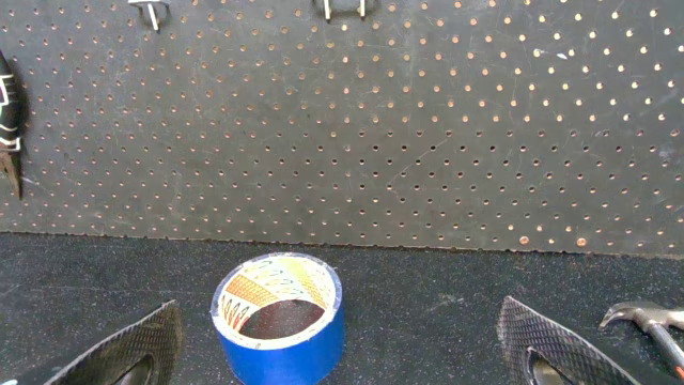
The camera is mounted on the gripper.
Is it left or right that the hammer @ (x=647, y=320) needs to move in order to be horizontally centred in the image?
=> Left
Which is it in the photo: is the hammer @ (x=647, y=320) to the left or to the right of the tape roll @ (x=280, y=320)?
=> Right
